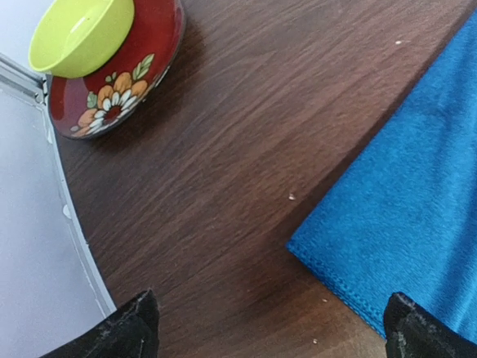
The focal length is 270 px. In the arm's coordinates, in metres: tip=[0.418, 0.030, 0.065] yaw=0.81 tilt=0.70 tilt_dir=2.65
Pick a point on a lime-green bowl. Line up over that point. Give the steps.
Lime-green bowl: at (86, 24)
Spot straight below the gripper: (292, 287)
Error right in the picture ≈ -0.189 m
Error up in the picture ≈ 0.216 m
Picture right, in the arm's axes = (cos(yaw), sin(yaw)) = (cos(0.81), sin(0.81)) = (0.689, 0.724)
Picture up, in the arm's axes = (-sin(yaw), cos(yaw)) = (-0.724, 0.689)
Move = error right × picture right + error up × picture up = -0.189 × (0.689, 0.724) + 0.216 × (-0.724, 0.689) = (-0.287, 0.012) m
New position = tip + move = (0.418, 0.030) + (-0.287, 0.012) = (0.131, 0.042) m
Length of the move = √((-0.287)² + 0.012²) = 0.287 m
Lined up to begin with (within 0.02 m)? 0.287 ≥ 0.02, so no
